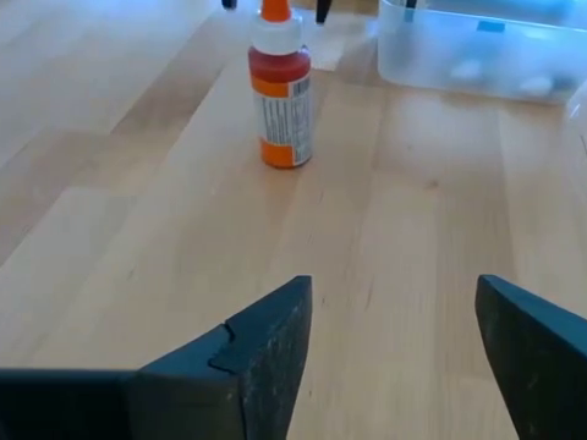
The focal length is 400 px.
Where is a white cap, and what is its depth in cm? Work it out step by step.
Position in the image: (276, 36)
Edge pixels: (252, 34), (301, 34)
Apparent size = 301 - 252 = 49 px
Actual size: about 2.7 cm
Distance from the camera = focal length * actual size / apparent size = 400 * 2.7 / 49 = 22.0 cm
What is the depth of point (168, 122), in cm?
29.6
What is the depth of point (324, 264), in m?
0.231
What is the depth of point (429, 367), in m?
0.199
